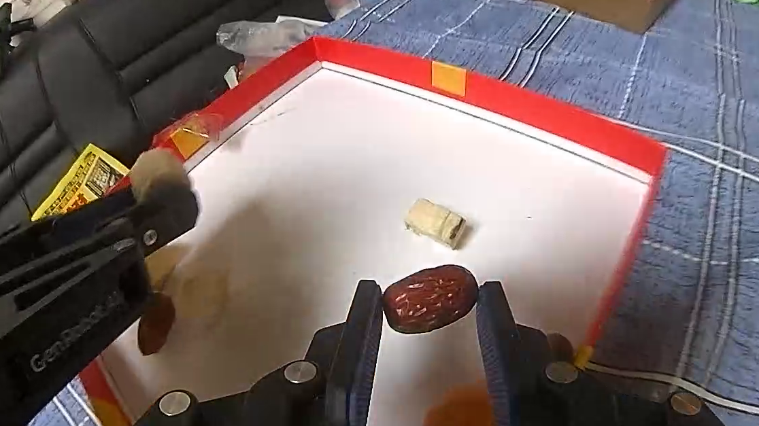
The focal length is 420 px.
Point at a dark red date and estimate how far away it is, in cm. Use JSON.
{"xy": [431, 308], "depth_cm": 11.3}
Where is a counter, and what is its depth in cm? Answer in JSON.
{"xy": [739, 174], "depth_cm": 19.5}
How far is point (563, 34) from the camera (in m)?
0.314
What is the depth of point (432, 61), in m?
0.251
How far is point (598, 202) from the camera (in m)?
0.196
